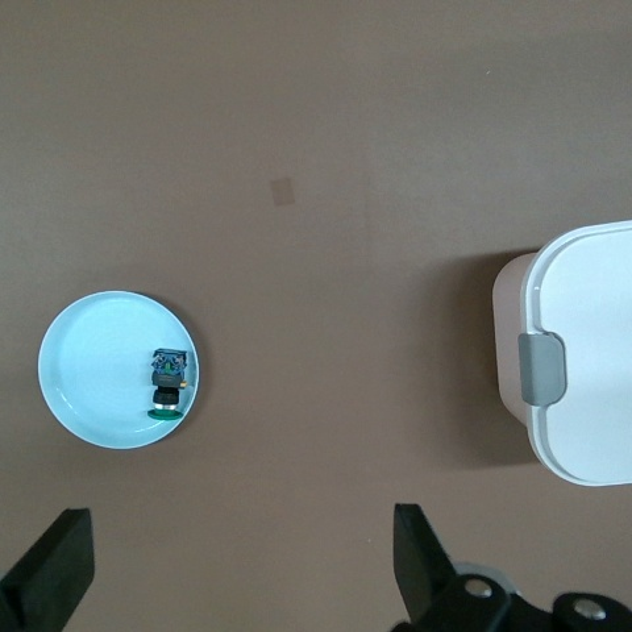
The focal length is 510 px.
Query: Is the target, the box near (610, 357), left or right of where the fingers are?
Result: With the gripper as reference, the box near (610, 357) sits to the right.
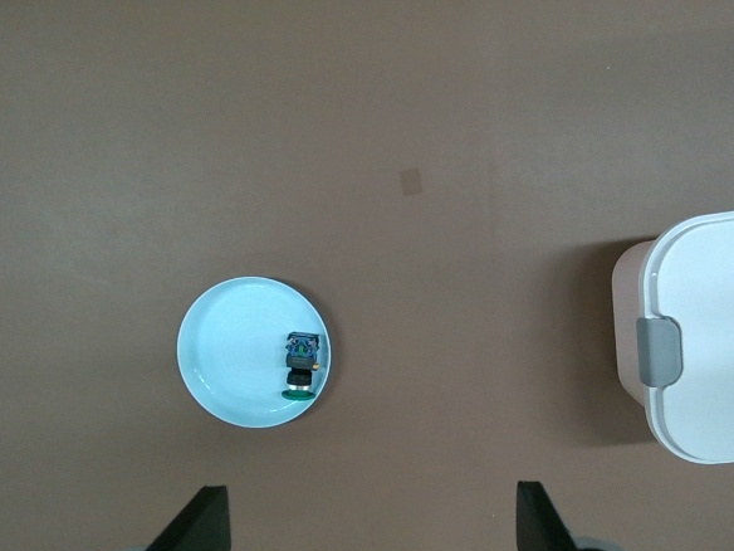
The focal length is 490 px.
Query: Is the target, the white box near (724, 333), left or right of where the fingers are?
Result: With the gripper as reference, the white box near (724, 333) sits to the right.
